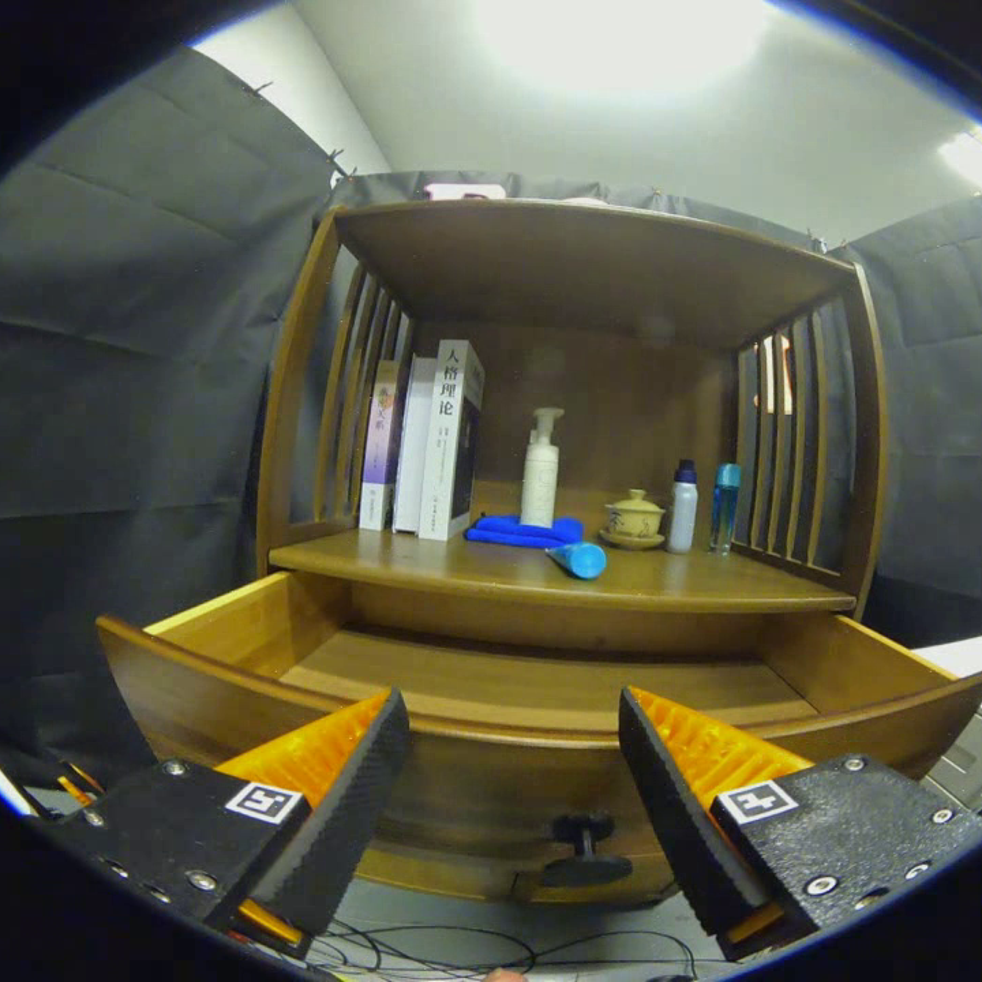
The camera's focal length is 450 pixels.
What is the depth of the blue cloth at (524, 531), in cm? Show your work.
Physical span ≈ 13.9 cm
Edge pixels: (467, 530), (583, 533)
Span in pixels = √((583 − 467)² + (533 − 530)²) = 116 px
Depth = focal length × physical span ÷ span in pixels = 450 × 13.9 ÷ 116 = 53.9 cm
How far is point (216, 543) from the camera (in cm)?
79.4
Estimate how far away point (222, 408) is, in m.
0.815
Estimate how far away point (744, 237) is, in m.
0.302
